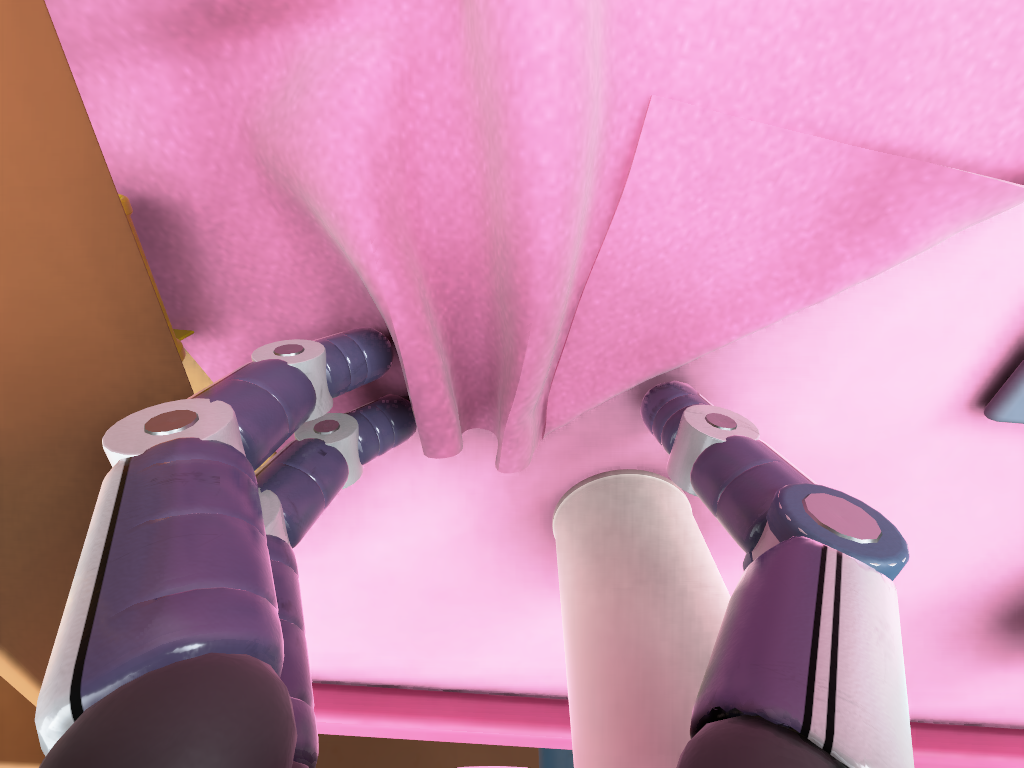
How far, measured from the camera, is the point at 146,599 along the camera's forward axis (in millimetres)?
41

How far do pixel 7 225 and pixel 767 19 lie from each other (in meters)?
0.147

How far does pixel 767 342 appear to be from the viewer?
12.4 cm

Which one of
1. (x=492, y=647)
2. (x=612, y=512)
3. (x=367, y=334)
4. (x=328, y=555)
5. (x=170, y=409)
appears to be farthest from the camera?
(x=492, y=647)

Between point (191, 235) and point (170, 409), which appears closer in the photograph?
point (170, 409)

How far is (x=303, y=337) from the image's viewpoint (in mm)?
123

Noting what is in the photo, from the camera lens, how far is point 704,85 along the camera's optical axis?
9.2 centimetres

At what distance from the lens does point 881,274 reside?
113mm

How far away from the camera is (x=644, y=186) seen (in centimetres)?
10.0

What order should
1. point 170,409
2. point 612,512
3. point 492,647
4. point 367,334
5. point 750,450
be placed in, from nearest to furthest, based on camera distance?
1. point 170,409
2. point 750,450
3. point 367,334
4. point 612,512
5. point 492,647

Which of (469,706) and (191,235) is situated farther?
(469,706)

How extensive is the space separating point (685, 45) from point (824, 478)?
0.150 metres

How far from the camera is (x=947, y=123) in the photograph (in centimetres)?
9.5

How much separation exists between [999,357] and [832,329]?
0.181 feet

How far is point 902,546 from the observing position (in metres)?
0.069

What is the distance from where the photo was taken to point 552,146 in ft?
0.263

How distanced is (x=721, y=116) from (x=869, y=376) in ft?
0.315

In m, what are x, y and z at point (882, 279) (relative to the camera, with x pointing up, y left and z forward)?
(0.030, -0.105, 0.114)

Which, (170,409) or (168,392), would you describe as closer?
(170,409)

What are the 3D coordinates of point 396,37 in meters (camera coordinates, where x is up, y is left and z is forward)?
(0.075, 0.025, 0.087)

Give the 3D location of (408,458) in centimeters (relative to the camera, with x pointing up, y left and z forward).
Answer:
(-2.8, 3.9, 15.2)

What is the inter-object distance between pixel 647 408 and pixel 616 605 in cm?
5.6

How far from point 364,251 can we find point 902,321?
15.4cm
